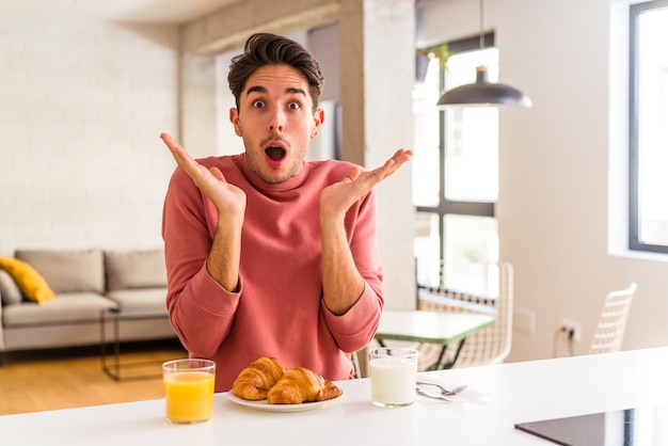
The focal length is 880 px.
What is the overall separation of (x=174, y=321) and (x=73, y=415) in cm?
33

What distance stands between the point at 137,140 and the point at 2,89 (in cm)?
111

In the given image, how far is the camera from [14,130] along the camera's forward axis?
22.3 ft

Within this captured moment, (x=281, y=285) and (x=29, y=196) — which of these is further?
(x=29, y=196)

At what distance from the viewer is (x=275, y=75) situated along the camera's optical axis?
1.75 metres

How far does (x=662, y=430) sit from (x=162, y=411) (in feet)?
2.48

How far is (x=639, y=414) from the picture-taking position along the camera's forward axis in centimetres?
139

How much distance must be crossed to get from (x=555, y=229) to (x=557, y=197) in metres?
0.19

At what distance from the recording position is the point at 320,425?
130 cm

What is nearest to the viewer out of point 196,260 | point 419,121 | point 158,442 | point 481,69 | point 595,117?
point 158,442

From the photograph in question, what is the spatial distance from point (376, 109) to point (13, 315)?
3147 mm

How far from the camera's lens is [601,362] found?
5.92 feet

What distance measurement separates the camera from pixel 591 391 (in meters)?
1.55

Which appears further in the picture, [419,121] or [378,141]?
[419,121]

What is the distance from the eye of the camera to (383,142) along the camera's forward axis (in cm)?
448

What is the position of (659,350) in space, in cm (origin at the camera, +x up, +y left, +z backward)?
(-29, -73, -196)

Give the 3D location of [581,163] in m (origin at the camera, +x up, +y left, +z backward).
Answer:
(0.33, -1.39, -4.94)

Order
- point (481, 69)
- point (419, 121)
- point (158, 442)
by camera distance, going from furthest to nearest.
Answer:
1. point (419, 121)
2. point (481, 69)
3. point (158, 442)

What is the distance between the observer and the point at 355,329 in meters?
1.65

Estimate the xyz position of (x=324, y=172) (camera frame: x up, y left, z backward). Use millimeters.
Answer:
(108, 19, -1863)

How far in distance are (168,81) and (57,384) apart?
2.90m

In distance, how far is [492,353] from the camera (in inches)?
175
